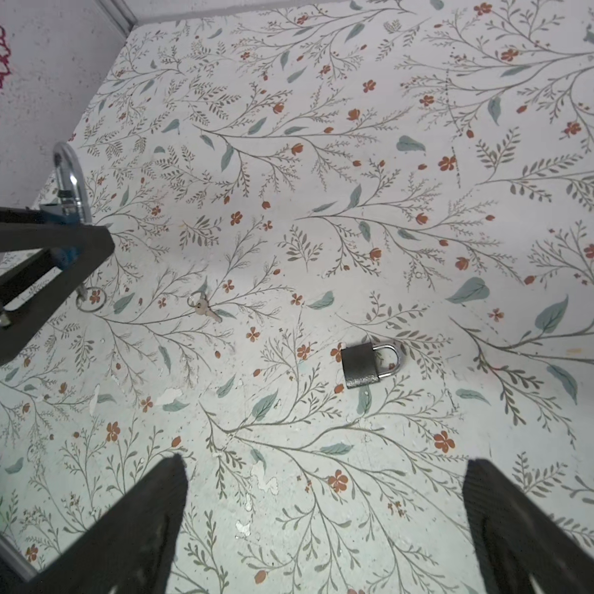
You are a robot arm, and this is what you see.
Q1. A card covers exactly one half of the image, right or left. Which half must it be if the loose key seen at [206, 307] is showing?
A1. right

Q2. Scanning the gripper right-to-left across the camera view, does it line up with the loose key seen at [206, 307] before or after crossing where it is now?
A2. after

